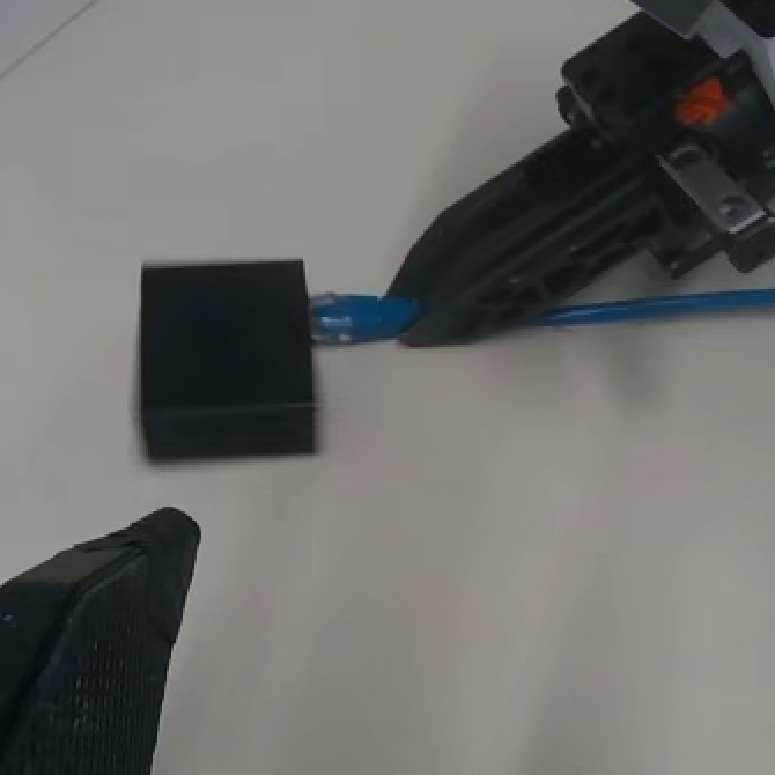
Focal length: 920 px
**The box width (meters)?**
0.044 m

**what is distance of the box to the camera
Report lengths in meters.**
0.237 m

